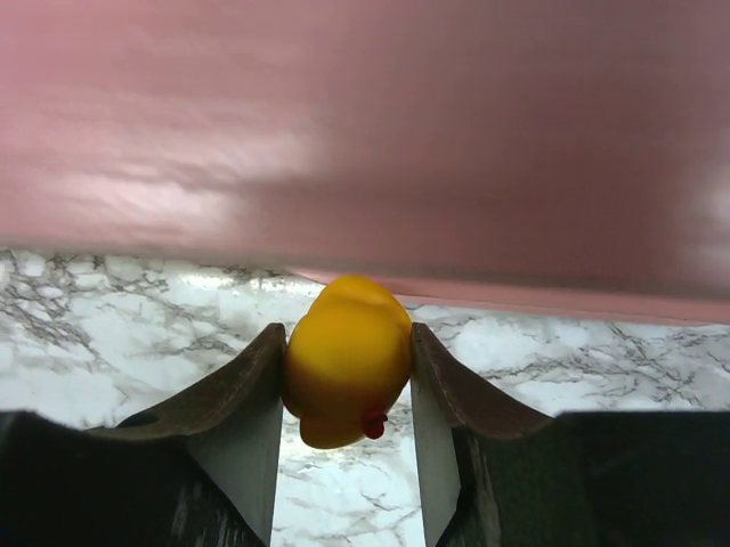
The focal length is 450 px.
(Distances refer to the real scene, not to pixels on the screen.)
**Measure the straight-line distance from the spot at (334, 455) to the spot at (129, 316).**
22.2 centimeters

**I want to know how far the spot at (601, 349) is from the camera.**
36.0 centimeters

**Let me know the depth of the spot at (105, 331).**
40.6 centimeters

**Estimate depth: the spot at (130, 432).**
6.5 centimeters

